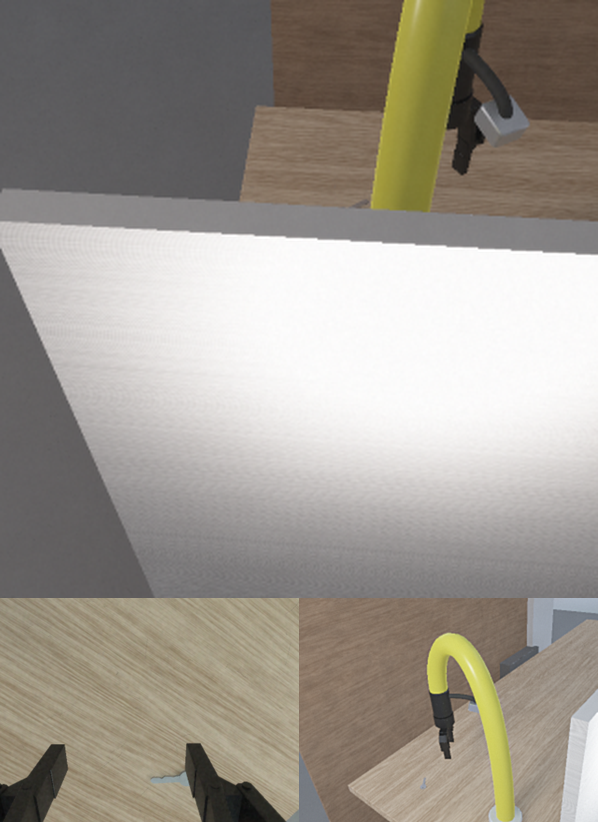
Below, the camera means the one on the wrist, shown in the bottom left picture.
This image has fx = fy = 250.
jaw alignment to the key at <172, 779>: 5 centimetres to the right, then 9 centimetres down.
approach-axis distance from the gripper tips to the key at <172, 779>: 9 centimetres.
